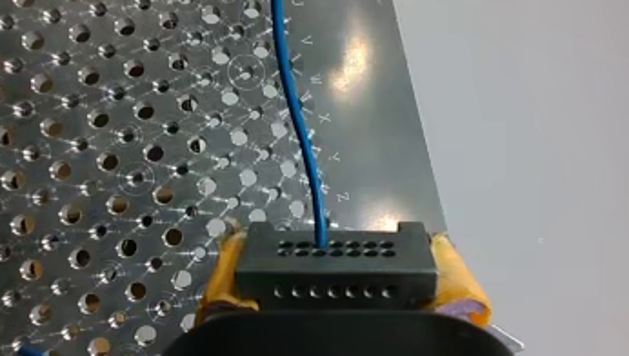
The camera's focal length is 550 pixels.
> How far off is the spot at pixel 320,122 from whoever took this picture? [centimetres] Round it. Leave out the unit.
27
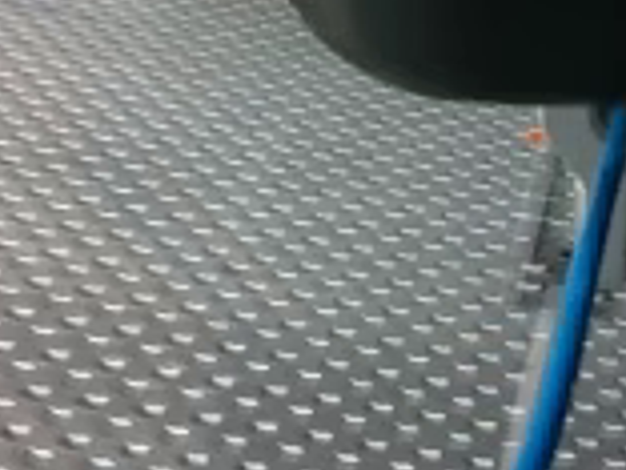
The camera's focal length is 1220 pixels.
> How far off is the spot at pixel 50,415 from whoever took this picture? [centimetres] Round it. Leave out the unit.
46
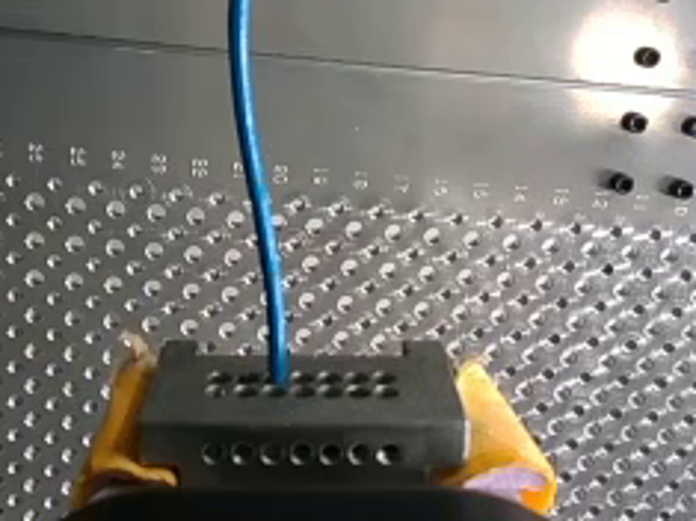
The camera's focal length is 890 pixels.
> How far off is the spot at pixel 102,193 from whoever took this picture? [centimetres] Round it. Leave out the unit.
43
